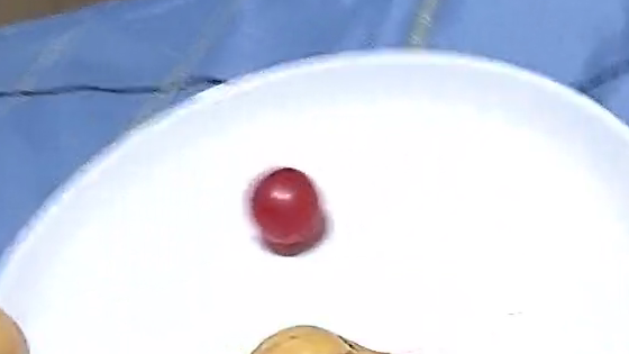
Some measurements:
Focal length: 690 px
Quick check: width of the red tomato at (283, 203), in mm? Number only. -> 26
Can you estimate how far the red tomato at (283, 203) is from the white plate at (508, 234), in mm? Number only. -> 84
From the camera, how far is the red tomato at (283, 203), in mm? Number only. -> 258
